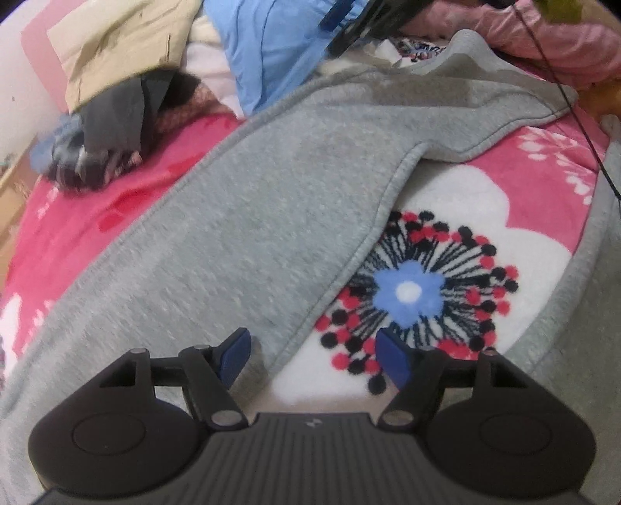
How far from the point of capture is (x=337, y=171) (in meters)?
0.219

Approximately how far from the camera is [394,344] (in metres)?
0.112

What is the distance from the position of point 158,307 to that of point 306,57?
285 mm

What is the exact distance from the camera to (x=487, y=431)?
4.8 centimetres

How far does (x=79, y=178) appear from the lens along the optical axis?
0.288 m

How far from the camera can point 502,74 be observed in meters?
0.251

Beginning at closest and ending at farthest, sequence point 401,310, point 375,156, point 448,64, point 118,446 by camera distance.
point 118,446 → point 401,310 → point 375,156 → point 448,64

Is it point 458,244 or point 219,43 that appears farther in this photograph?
point 219,43

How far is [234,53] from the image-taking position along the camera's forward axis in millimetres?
246

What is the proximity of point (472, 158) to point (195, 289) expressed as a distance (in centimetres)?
24.3

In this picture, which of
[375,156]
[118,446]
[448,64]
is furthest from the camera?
[448,64]

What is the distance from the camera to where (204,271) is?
20.3cm

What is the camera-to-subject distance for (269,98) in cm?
27.5

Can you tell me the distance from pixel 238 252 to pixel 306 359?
9.2cm

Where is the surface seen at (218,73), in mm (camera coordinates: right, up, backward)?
(-104, 217, -267)

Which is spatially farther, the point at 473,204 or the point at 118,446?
the point at 473,204

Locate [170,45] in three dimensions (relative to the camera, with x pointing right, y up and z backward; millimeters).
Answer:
(-164, 256, -239)

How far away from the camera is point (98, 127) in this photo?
25.9 centimetres

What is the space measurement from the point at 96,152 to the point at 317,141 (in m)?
0.280

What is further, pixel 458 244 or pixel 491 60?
pixel 491 60

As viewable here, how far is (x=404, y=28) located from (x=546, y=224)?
43.7 cm

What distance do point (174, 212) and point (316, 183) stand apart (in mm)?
129

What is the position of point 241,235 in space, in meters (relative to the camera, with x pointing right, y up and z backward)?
(-0.051, 0.022, -0.213)
